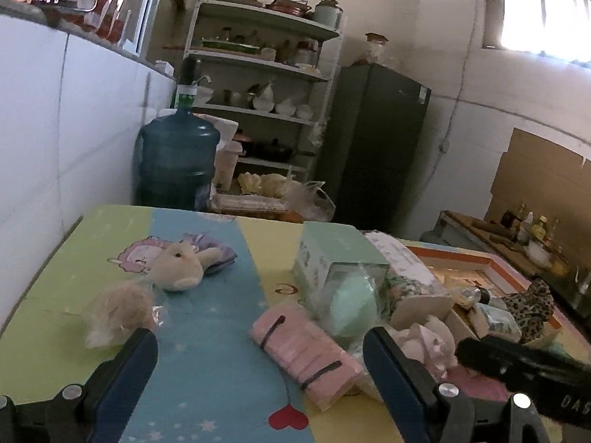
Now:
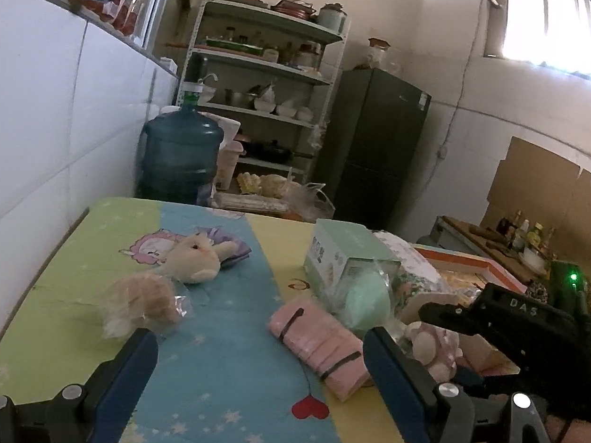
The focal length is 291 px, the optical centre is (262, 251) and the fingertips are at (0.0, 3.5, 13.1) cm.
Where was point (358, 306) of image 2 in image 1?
[343, 312]
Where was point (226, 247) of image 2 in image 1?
[211, 254]
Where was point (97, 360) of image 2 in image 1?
[91, 364]
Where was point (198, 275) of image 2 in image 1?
[180, 284]
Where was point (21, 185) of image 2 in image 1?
[11, 199]
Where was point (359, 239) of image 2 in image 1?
[347, 242]
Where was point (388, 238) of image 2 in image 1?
[381, 239]
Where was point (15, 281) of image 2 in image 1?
[9, 291]
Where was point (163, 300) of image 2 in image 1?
[140, 311]
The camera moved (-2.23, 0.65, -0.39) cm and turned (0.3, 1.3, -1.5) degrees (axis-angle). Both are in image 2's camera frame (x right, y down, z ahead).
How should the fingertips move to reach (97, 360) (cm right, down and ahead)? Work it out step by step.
In image 1: (91, 364)
Lens distortion: too large to triangulate
Depth ~ 16.9 cm
Right of the camera ~ -11.5 cm
Down from the camera ~ 7.7 cm
From the fingertips = (right, down, depth) - fingertips = (-11.5, 7.7, 16.9) - (0.0, 3.5, 13.1) = (-11.5, 4.2, 3.8) cm
Between the fingers? no
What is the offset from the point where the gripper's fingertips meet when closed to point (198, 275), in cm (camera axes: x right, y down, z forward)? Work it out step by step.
In image 1: (180, 284)
Lens distortion: small
With the camera's turn undone = (180, 284) rotated by (-0.3, -1.3, 1.5) degrees = (172, 284)
Parallax in x = 172 - 198 = -26 px
Pixels from centre = 172 - 262 = -90 px
Depth = (focal length * move right - pixels from centre * move ahead) / parallax = (291 * (-2.23) - (-90) * (-0.39)) / (-26) = (-648.93 - 35.1) / (-26) = -684.03 / (-26) = 26.3 cm
Right of the camera ~ -5.9 cm
Down from the camera ~ 2.3 cm
From the fingertips = (right, down, depth) - fingertips = (-5.9, 2.3, 26.3) - (0.0, 3.5, 13.1) = (-5.9, -1.2, 13.2) cm
Between the fingers? no
